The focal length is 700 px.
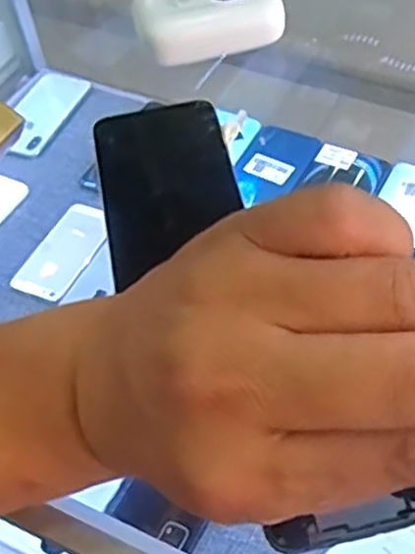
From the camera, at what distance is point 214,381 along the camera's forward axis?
6.49 inches

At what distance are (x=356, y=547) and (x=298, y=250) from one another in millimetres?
389

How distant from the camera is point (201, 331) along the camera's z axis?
171 mm

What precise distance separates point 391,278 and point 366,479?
0.162ft

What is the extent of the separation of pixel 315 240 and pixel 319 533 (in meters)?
0.129

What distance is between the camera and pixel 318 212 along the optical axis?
0.569 feet

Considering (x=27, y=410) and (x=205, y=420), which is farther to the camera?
(x=27, y=410)

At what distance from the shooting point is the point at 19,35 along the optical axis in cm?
91.4

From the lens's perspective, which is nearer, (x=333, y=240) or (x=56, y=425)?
(x=333, y=240)

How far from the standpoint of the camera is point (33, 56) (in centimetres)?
92.8

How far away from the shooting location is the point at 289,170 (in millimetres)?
763

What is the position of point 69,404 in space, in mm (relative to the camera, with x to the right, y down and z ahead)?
(-43, 41, 226)

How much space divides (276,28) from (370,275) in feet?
1.006

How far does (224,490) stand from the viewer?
164 mm

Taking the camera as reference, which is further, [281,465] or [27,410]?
[27,410]

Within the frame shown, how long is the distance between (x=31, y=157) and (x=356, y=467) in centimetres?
72.0

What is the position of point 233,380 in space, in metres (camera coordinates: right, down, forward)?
(0.006, 0.024, 0.164)

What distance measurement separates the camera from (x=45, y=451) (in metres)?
0.228

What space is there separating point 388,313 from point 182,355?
51 mm

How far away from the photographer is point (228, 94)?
2.785 ft

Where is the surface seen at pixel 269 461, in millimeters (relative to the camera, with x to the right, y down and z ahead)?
(15, 44, 163)
